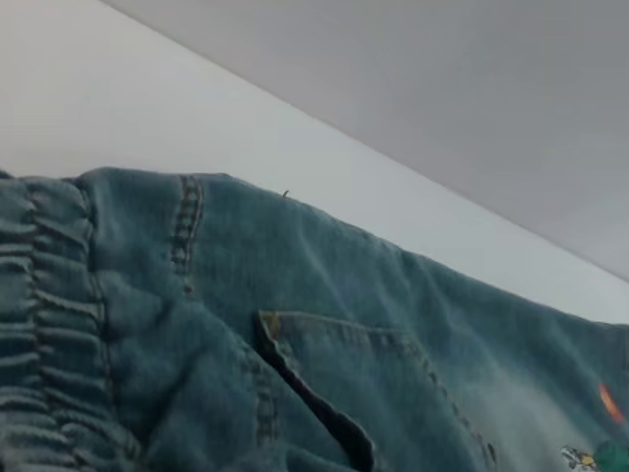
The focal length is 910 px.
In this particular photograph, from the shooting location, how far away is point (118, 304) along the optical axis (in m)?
0.26

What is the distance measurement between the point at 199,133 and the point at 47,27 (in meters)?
0.08

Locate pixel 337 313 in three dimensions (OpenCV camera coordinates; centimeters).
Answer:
(1.0, 3.4, 39.8)

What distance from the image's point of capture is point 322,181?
0.48m

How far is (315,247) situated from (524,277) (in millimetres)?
278

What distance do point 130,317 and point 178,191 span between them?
0.232 ft

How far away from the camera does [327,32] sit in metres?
0.47

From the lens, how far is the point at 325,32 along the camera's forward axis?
1.541 feet

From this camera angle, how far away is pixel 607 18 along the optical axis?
522 mm

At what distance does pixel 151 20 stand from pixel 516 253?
331 millimetres

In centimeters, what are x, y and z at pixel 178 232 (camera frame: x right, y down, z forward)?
(-4.8, -0.1, 32.2)

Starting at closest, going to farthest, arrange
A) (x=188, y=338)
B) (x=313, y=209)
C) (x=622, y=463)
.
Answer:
(x=188, y=338)
(x=313, y=209)
(x=622, y=463)

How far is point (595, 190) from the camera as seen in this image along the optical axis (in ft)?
2.21

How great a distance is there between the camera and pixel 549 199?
66.7 cm

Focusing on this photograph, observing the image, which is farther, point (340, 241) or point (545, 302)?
point (545, 302)

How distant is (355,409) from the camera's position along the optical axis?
365 mm

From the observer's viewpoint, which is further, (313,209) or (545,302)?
(545,302)

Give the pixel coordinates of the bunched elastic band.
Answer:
(44, 364)
